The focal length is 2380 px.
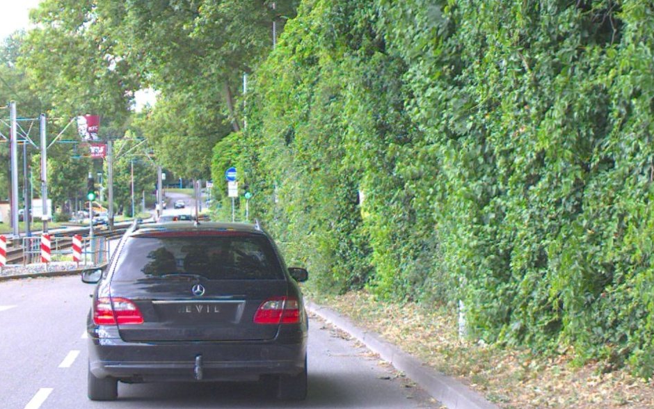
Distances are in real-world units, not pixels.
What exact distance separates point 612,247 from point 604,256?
0.14m

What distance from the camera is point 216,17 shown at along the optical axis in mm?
62552

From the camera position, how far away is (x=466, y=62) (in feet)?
74.0

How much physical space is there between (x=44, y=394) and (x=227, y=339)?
279 centimetres

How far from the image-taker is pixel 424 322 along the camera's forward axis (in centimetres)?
2936

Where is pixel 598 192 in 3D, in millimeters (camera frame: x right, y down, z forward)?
(2092, -90, 18495)

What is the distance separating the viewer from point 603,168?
18.3m

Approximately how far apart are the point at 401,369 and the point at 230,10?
1547 inches

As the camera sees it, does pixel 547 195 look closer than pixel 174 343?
No

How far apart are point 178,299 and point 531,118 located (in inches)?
117

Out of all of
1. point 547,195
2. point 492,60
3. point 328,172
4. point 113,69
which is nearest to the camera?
point 547,195

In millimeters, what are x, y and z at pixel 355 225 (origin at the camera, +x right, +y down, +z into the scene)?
(467, 333, 39485)

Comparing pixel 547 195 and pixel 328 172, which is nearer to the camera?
pixel 547 195

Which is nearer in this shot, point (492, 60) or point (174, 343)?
point (174, 343)

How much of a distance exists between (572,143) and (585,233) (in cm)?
121

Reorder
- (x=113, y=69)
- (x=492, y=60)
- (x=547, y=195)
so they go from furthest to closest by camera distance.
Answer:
(x=113, y=69) > (x=492, y=60) > (x=547, y=195)

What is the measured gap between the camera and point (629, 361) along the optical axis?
17682 millimetres

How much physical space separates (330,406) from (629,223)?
310 centimetres

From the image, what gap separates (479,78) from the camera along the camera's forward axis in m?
22.8

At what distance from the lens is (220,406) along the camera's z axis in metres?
19.0

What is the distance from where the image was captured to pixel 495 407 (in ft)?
56.7

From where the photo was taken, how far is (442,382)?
68.9 feet

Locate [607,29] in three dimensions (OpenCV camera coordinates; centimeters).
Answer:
(199, -123, 1705)
